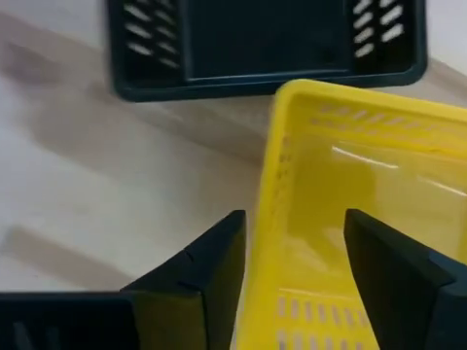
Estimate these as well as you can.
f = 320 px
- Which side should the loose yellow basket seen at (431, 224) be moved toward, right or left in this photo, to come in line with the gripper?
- left
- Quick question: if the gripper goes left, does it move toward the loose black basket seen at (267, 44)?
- yes
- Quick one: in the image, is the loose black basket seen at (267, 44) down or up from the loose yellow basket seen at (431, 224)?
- up
